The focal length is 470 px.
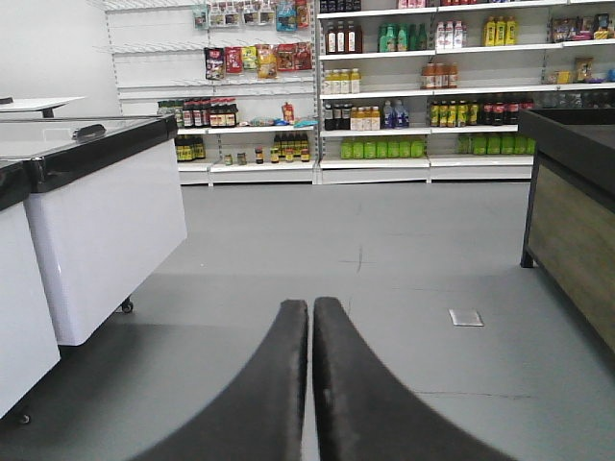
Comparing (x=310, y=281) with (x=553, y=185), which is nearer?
(x=553, y=185)

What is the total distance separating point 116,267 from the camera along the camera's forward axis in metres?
1.43

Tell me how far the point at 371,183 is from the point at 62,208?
2.86m

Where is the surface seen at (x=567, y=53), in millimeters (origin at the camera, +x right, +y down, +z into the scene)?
(1983, -1233, 3622)

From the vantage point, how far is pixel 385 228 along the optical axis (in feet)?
9.37

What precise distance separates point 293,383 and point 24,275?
1189 millimetres

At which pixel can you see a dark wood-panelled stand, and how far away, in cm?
[572, 212], 172.0 cm

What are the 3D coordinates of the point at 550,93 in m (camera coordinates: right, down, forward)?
(1.879, -0.940, 3.676)

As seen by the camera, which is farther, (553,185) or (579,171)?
(553,185)

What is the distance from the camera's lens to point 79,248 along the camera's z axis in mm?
1250

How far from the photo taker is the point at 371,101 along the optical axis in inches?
153.07

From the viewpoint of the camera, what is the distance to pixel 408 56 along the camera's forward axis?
3.58 m

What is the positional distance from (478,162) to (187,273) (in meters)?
2.40

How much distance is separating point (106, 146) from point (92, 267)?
1.131 ft

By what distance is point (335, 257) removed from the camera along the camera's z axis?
2490 millimetres

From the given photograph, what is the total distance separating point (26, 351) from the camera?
1086 millimetres

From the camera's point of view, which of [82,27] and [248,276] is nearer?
[248,276]

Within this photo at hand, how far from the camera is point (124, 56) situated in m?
4.11
